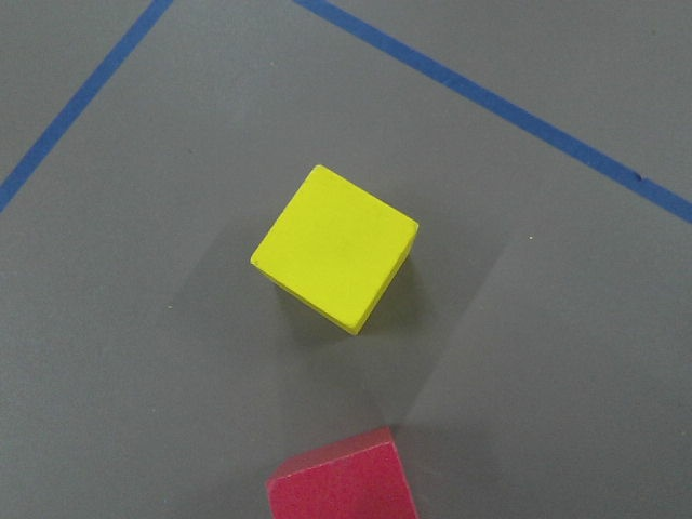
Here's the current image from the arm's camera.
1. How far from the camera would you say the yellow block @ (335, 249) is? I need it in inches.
about 7.7 inches
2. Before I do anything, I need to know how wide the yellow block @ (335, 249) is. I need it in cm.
about 5.1 centimeters
